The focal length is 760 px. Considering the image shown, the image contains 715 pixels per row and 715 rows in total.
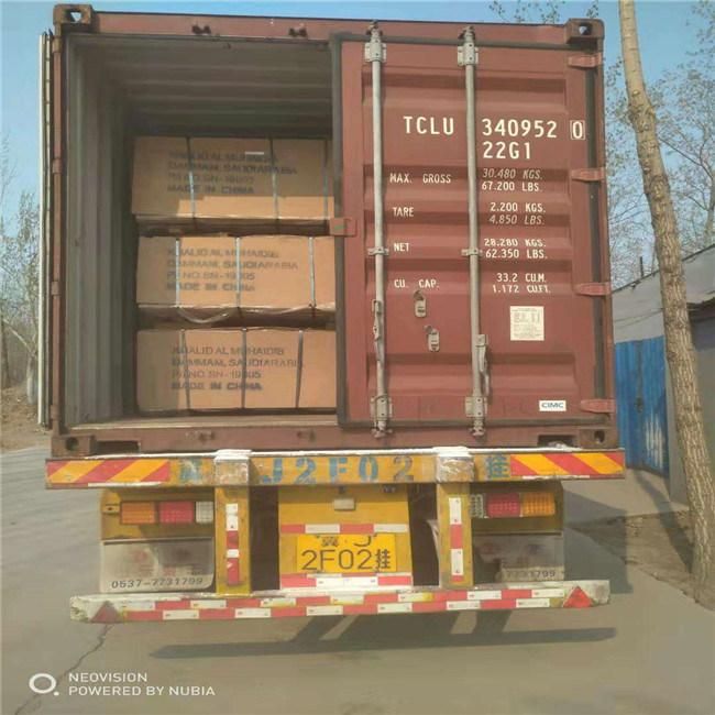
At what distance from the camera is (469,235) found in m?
4.12

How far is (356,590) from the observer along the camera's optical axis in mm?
3764

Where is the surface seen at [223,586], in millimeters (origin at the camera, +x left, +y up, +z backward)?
(648, -1113, -3678)

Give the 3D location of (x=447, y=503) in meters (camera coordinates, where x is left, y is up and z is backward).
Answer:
(-0.45, -0.73, -3.80)

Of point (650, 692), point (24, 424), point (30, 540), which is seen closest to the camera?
point (650, 692)

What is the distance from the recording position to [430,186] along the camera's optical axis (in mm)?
4113

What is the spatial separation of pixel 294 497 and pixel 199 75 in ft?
8.67

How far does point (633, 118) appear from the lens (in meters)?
5.85

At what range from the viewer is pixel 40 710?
143 inches

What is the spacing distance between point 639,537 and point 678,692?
152 inches

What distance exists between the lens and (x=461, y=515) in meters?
3.80

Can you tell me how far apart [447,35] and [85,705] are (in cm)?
390

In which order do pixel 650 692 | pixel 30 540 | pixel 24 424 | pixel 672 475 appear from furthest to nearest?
pixel 24 424 > pixel 672 475 > pixel 30 540 > pixel 650 692

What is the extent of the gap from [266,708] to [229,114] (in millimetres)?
3707

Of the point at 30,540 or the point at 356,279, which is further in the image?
the point at 30,540

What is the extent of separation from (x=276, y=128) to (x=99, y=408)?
7.63 feet

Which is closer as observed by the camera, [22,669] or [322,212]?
[22,669]

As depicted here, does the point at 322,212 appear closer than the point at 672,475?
Yes

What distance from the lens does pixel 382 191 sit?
13.3 ft

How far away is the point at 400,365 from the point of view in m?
4.07

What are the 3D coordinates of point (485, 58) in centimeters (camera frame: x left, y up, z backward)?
(-69, 162, -411)

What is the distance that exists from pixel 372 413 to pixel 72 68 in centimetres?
242

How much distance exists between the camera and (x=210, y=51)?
4.29m
